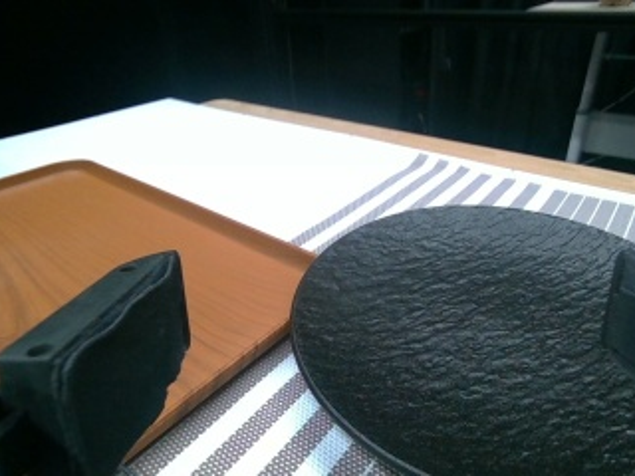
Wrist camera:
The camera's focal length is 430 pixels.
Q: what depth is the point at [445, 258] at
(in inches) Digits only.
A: 10.5
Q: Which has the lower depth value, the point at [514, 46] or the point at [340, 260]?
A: point at [340, 260]
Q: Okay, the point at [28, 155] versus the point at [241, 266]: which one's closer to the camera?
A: point at [241, 266]
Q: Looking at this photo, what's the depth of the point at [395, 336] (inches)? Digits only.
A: 8.4
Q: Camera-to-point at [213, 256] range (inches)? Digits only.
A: 12.3
